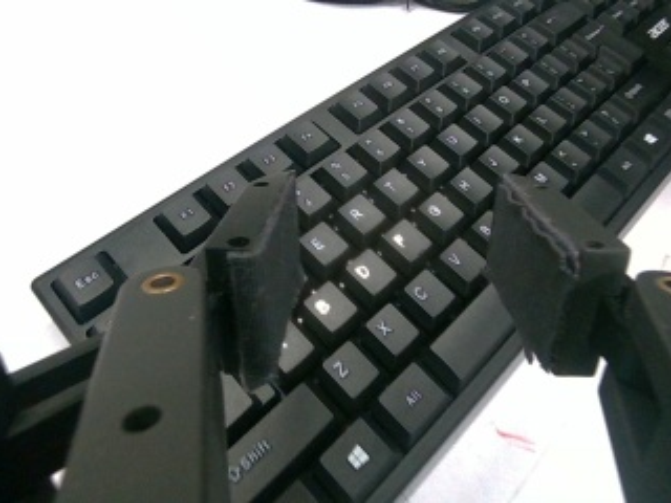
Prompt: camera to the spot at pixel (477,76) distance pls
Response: Approximately 8.2 inches.

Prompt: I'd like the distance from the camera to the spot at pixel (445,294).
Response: Approximately 6.1 inches.

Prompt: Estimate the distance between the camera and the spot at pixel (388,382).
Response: Approximately 5.6 inches.

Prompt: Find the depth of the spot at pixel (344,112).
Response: Approximately 7.6 inches.

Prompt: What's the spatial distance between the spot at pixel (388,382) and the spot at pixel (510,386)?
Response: Approximately 1.9 inches.

